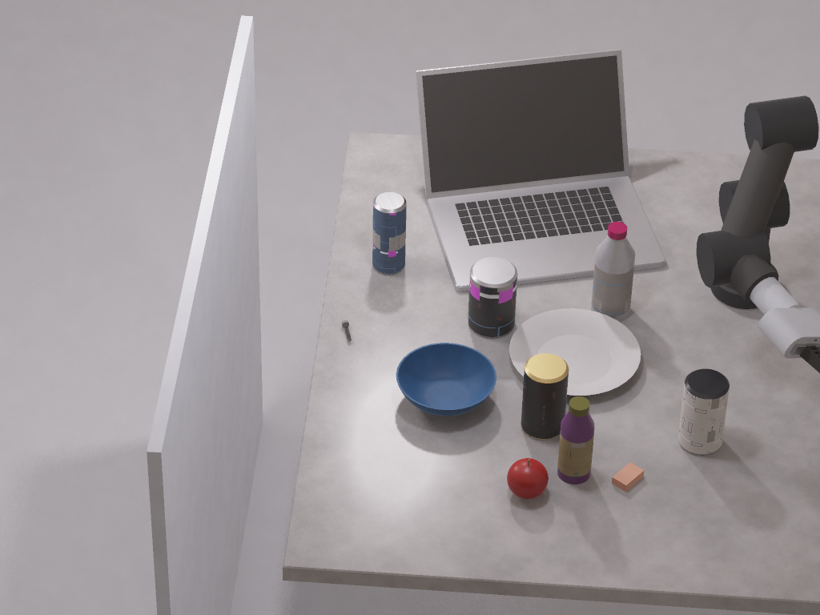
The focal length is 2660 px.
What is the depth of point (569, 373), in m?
4.112
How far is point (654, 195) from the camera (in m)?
4.461
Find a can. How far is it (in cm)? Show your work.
Position in the image: (544, 395)
Opposite edges: (542, 439), (547, 353)
Size in the image = sqrt((547 - 542)^2 + (439 - 353)^2) = 86 px
Real size: about 13.3 cm
Depth = focal length * real size / size in the image = 2660 * 13.3 / 86 = 411.4 cm
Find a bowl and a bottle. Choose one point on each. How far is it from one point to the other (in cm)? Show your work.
Bowl: pixel (446, 378), depth: about 409.7 cm
Bottle: pixel (613, 274), depth: about 414.4 cm
Offset across the image: about 30.7 cm
Depth offset = 414.4 - 409.7 = 4.7 cm
Distance = sqrt(offset across the image^2 + depth offset^2) = sqrt(30.7^2 + 4.7^2) = 31.1 cm
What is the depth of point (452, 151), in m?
4.416
